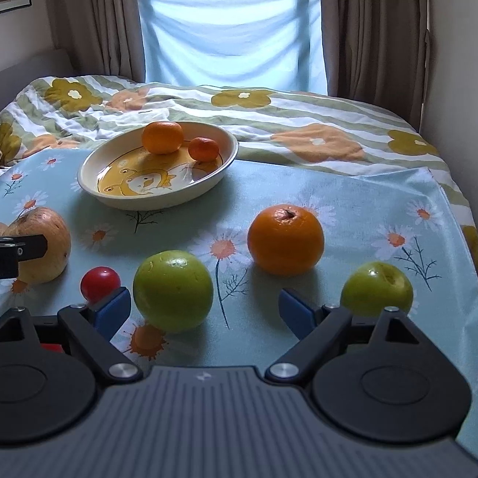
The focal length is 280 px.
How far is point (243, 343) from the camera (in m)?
0.177
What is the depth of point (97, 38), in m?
1.332
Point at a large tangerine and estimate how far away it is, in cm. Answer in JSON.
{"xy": [161, 136], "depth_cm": 34.8}
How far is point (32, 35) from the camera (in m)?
1.180
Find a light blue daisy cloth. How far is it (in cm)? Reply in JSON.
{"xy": [346, 205], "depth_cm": 27.1}
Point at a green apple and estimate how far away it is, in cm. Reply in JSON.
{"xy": [172, 289], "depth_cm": 16.1}
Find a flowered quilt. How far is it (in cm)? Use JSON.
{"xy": [291, 110], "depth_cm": 94.8}
